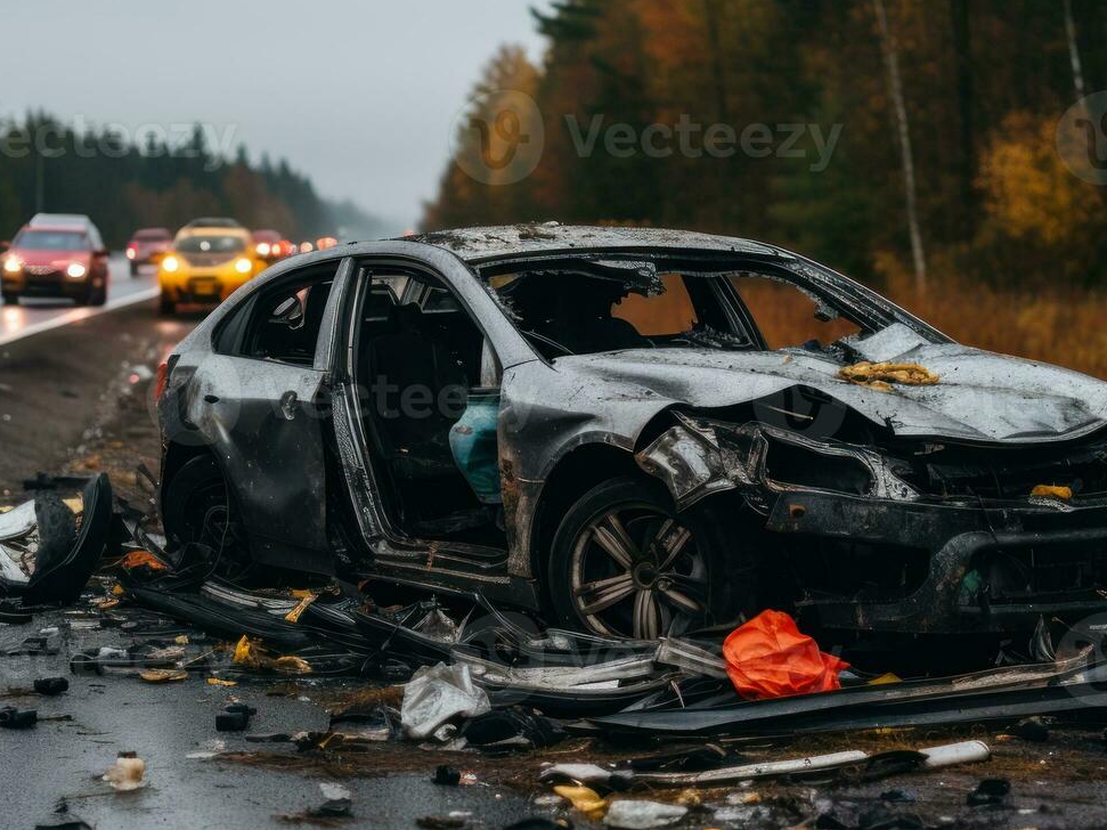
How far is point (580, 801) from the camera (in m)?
5.043
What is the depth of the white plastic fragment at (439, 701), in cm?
604.3
